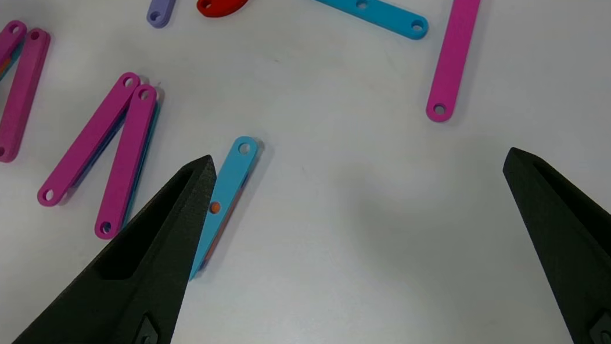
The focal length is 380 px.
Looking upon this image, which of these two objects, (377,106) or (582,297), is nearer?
(582,297)

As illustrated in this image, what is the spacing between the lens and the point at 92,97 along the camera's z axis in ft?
1.142

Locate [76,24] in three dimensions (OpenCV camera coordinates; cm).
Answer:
(-21.5, -13.9, 37.2)

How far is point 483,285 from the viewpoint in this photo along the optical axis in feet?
0.821

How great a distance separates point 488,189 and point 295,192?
0.469 ft

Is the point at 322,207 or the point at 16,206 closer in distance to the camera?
the point at 322,207

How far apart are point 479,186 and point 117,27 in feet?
1.136

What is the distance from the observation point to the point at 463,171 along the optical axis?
0.891ft

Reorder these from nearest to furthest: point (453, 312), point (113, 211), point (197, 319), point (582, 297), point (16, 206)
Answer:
point (582, 297)
point (453, 312)
point (197, 319)
point (113, 211)
point (16, 206)

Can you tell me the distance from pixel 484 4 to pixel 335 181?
0.623 feet

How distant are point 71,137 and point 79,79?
5.5 cm

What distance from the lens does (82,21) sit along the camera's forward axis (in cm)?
37.1

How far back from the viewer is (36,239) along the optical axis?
0.324 m

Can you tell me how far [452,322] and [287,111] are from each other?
0.199 m

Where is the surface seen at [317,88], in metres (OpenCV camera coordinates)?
(0.010, -0.068, 0.309)

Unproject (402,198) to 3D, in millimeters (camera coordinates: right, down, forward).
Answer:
(72, 20, 275)

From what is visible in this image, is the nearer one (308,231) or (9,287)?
(308,231)

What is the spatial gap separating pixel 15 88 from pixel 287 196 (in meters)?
0.270

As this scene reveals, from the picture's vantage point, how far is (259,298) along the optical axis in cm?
27.7

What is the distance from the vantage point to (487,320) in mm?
244

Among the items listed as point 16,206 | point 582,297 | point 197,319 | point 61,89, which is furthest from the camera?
point 61,89

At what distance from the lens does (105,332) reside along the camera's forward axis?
2.77 inches

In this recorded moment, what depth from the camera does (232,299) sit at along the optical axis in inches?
11.03
